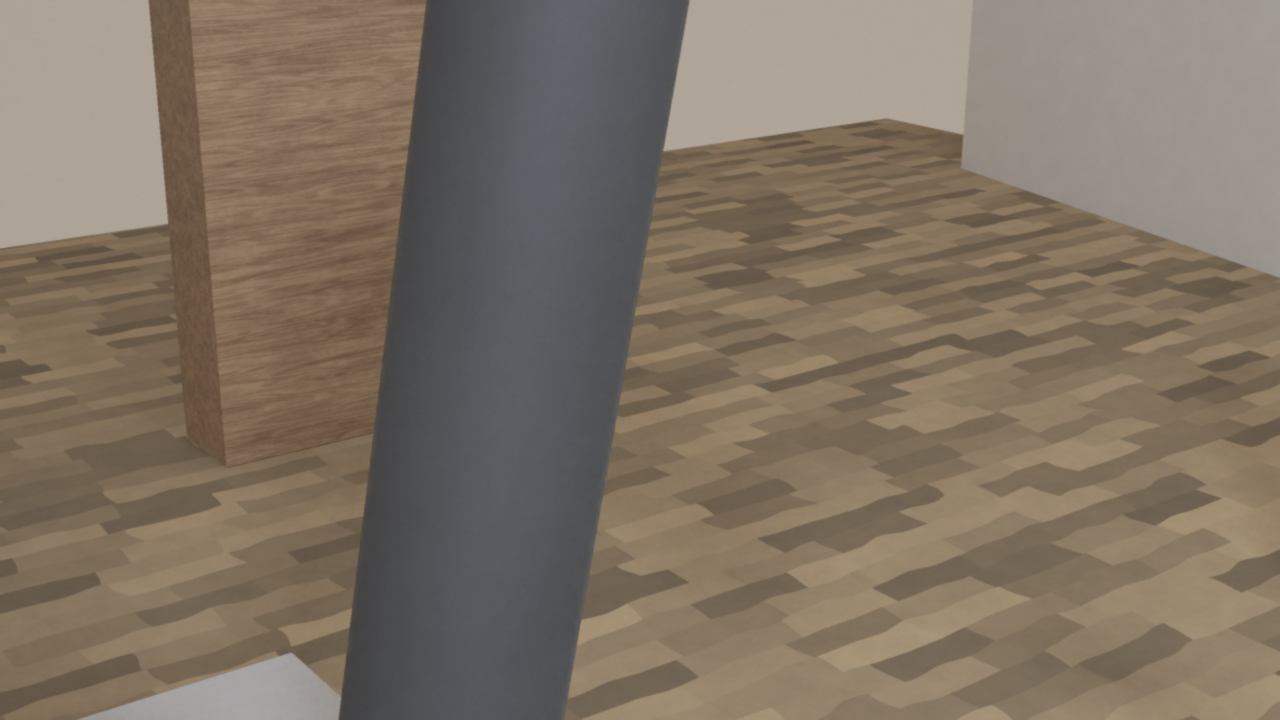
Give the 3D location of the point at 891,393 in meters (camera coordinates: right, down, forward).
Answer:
(0.529, 0.070, 3.480)

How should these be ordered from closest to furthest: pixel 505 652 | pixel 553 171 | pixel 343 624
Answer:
pixel 553 171 → pixel 505 652 → pixel 343 624

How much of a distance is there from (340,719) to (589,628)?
2012 mm

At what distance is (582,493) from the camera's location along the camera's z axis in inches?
18.12

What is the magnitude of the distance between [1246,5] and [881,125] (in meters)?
2.096

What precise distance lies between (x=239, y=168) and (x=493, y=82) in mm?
2618

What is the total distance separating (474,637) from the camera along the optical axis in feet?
1.507

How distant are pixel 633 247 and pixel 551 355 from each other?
0.119 feet

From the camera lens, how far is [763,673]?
2.366 m

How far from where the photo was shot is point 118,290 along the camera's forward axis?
4.161 meters

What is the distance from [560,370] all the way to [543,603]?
71 mm

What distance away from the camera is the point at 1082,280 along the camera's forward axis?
4306mm

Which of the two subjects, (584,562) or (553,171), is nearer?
(553,171)

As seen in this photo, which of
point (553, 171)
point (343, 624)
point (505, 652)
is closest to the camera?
point (553, 171)

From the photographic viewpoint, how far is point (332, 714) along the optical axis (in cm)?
93.3

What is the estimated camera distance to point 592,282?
1.415 ft

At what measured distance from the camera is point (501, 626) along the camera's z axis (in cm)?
46.0

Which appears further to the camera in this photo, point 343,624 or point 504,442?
point 343,624

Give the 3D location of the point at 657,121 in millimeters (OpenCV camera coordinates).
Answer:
(5, -62, 429)

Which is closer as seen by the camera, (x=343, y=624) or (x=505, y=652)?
(x=505, y=652)

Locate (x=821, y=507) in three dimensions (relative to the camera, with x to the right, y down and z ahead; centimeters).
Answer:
(32.0, 26.0, 292.0)

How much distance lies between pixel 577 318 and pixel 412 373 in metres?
0.048

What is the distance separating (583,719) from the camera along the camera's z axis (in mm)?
2245
